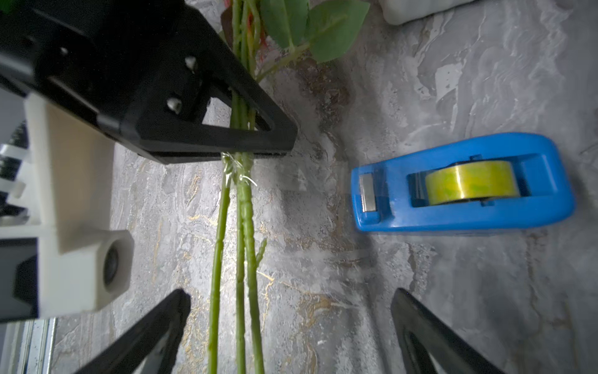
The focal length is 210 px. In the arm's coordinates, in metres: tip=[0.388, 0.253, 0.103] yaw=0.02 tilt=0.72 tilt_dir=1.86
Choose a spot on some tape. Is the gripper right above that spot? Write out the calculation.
Tape: at (462, 184)
Spot straight below the gripper: (316, 270)
Gap right in the picture ≈ 0.093 m
Gap up in the picture ≈ 0.055 m
Picture right, in the arm's axes = (cos(yaw), sin(yaw)) = (cos(0.02), sin(0.02)) = (1.000, 0.020)
Picture up, in the arm's axes = (-sin(yaw), cos(yaw)) = (-0.020, 1.000)
Move = gap right × picture right + gap up × picture up = 0.093 × (1.000, 0.020) + 0.055 × (-0.020, 1.000) = (0.092, 0.057) m
Goal = tip + move = (0.388, 0.253) + (0.092, 0.057) = (0.480, 0.310) m
Distance to move = √(0.092² + 0.057²) = 0.108 m
Lined up (within 0.02 m)? 0.108 ≥ 0.02, so no
